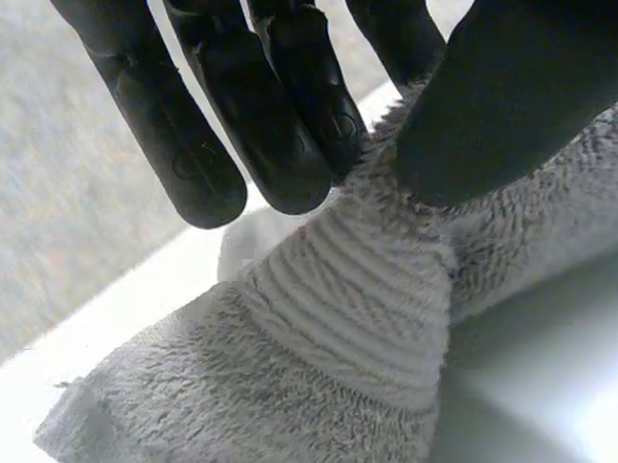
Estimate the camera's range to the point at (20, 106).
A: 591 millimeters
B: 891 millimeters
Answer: A
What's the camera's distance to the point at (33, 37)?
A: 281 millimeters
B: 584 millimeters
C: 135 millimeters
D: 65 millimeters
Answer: B
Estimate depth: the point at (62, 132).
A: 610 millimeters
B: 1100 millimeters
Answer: A
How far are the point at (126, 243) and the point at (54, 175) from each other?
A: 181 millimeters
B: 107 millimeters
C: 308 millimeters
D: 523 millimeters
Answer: B
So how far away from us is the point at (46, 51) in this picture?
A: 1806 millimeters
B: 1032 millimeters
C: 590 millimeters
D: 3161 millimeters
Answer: C
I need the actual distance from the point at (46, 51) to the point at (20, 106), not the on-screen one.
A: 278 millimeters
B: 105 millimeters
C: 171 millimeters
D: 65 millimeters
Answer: D
